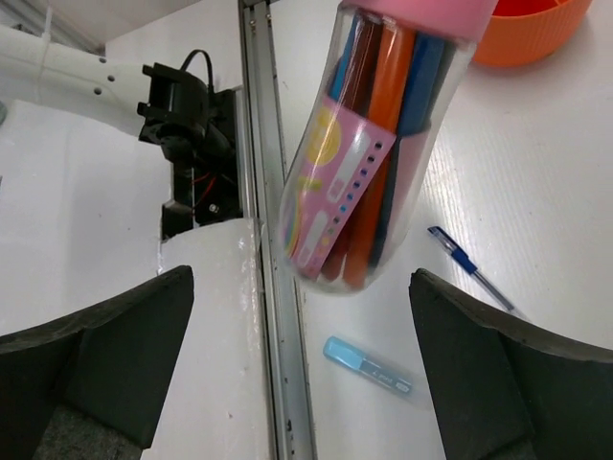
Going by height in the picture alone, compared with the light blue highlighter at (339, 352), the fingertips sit higher.
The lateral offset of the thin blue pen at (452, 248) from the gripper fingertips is 15cm right.
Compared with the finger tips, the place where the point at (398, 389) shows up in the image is lower.
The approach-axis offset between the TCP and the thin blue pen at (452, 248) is 16cm.
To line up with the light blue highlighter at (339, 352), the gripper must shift right.
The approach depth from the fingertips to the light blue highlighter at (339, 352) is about 8cm.
